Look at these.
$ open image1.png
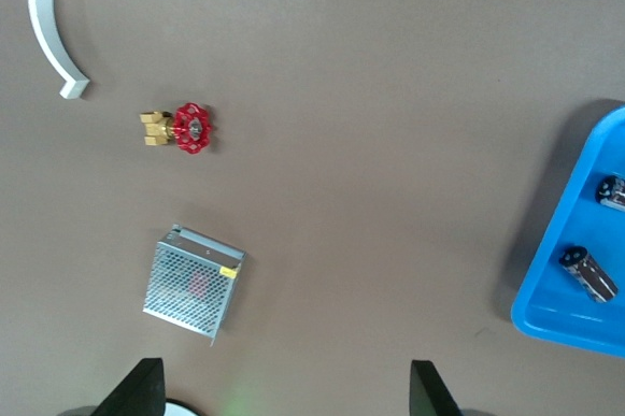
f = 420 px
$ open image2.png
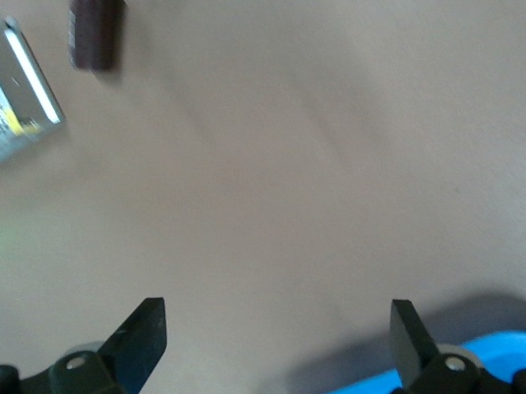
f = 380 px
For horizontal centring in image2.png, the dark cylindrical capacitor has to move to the right.
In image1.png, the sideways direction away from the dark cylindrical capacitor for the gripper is left.
